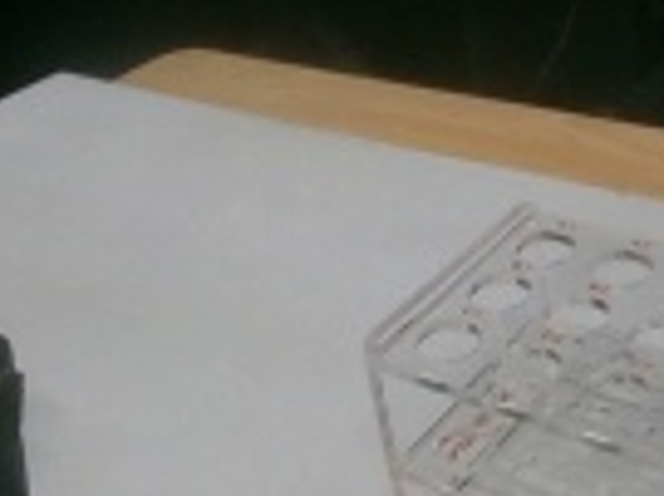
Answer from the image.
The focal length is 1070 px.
### camera to the spot at pixel (x=105, y=351) distance pls
around 16.7 inches

### camera to the spot at pixel (x=95, y=233) distance pls
around 20.1 inches

### camera to the spot at pixel (x=528, y=76) distance pls
around 65.6 inches

